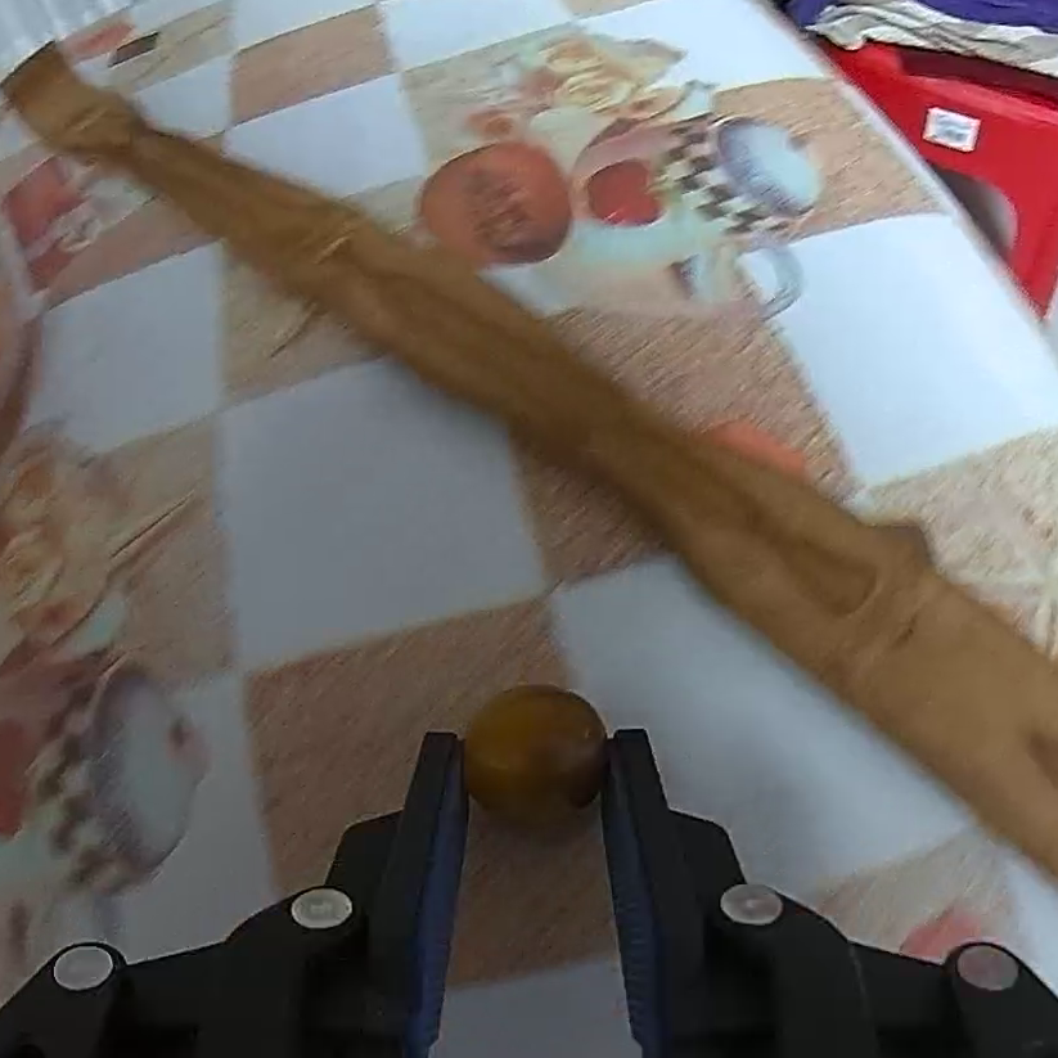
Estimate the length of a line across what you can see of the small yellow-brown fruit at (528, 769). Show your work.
Physical size: about 2.2 cm
Edge pixels: (511, 824), (555, 685)
Size in the image = sqrt((555 - 511)^2 + (824 - 685)^2) = 146 px
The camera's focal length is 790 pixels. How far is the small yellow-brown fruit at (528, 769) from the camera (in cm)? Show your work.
Distance = focal length * physical size / size in the image = 790 * 2.2 / 146 = 11.9 cm
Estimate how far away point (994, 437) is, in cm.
14.2
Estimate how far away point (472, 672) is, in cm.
14.1
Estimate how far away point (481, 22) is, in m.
0.236
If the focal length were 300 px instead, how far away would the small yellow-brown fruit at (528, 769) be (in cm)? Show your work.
Distance = focal length * physical size / size in the image = 300 * 2.2 / 146 = 4.5 cm
